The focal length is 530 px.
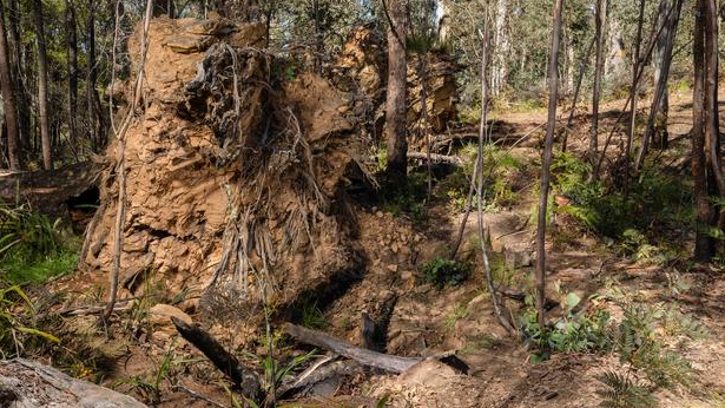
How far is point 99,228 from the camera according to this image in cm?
528

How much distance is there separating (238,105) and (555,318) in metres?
3.23

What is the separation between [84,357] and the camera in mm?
3540

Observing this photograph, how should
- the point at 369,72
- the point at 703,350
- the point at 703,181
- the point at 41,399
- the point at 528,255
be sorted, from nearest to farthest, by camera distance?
the point at 41,399, the point at 703,350, the point at 703,181, the point at 528,255, the point at 369,72

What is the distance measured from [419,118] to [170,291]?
5.40 meters

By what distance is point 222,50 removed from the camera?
492 cm

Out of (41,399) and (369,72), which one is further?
(369,72)

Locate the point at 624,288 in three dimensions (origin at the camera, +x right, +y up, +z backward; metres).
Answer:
(2.09, -0.67, -4.22)

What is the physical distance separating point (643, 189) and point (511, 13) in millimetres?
12004

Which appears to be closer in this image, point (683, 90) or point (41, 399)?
point (41, 399)

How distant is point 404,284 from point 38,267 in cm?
361

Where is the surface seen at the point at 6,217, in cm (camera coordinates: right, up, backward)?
(-367, -14, -552)

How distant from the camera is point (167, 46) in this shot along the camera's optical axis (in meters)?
5.16

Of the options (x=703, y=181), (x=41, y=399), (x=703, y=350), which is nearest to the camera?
(x=41, y=399)

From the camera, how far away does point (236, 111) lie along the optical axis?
4.84 meters

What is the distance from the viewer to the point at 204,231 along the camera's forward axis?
16.4 feet

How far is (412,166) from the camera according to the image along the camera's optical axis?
26.7ft

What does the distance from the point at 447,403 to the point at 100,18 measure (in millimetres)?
14922

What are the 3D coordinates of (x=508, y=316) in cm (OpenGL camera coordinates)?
(115, -89, -418)

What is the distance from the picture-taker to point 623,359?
3.25m

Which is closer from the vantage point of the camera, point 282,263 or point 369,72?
point 282,263

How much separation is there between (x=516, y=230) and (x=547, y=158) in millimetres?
2643

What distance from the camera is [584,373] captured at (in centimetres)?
329
